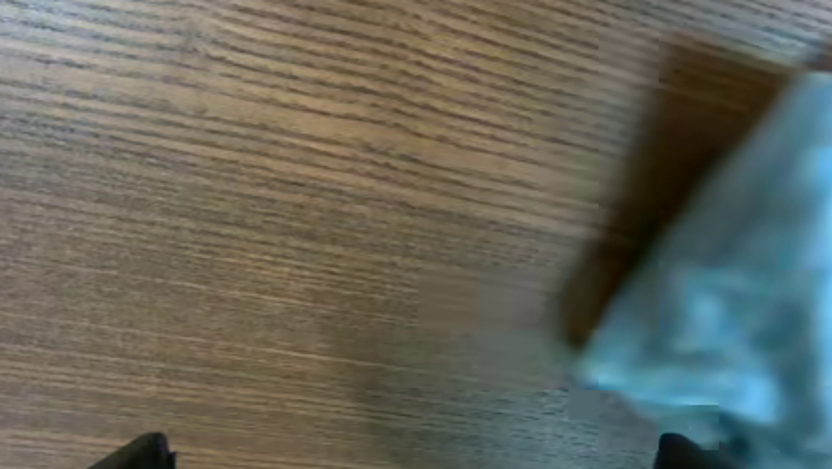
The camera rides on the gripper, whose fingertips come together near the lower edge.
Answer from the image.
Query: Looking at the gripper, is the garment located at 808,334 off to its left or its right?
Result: Relative to the gripper, the garment located at 808,334 is on the right.
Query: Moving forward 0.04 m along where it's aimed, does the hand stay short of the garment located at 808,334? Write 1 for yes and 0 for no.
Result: 1
